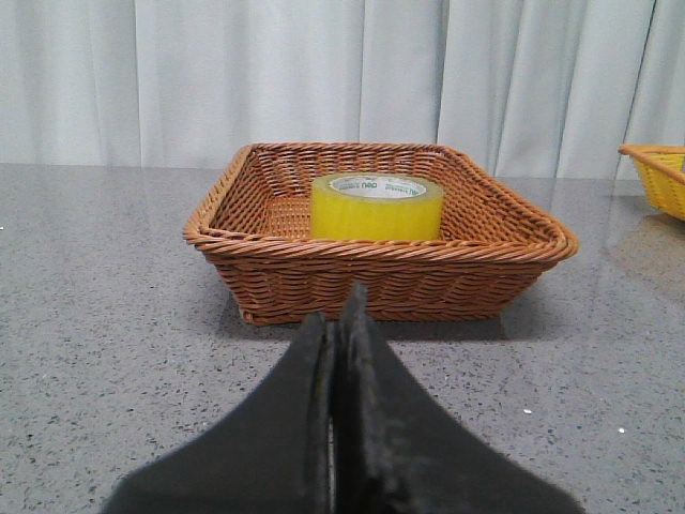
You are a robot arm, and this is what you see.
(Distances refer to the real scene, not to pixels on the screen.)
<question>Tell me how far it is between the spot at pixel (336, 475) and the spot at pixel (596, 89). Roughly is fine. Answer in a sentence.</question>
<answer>It's about 0.81 m.</answer>
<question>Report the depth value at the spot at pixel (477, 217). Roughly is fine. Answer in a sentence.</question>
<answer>The depth is 0.45 m.</answer>
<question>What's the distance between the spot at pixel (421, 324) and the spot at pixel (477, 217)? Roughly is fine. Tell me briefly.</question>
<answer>Just about 0.14 m.</answer>
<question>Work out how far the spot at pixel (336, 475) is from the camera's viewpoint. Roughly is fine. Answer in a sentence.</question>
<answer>I'd say 0.09 m.</answer>
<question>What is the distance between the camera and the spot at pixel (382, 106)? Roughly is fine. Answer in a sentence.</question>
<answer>The spot at pixel (382, 106) sits about 0.76 m away.</answer>
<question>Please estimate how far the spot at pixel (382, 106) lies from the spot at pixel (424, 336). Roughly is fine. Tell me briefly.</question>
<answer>Looks like 0.49 m.</answer>
